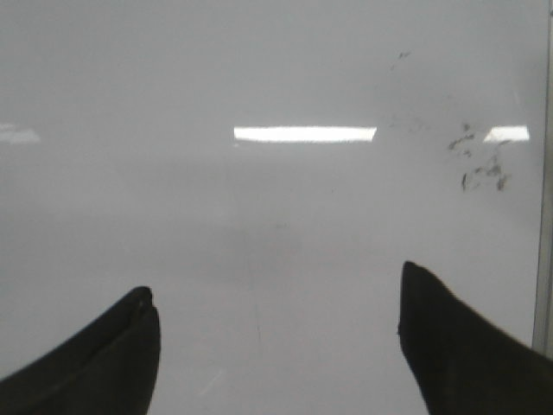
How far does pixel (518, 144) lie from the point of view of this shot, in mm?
365 mm
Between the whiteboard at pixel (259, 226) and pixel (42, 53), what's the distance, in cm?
22.7 cm
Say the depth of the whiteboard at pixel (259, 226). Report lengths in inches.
14.6 in
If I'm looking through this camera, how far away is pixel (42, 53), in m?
0.350 m
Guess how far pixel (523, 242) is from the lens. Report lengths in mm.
376 mm
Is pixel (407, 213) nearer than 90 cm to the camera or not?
yes
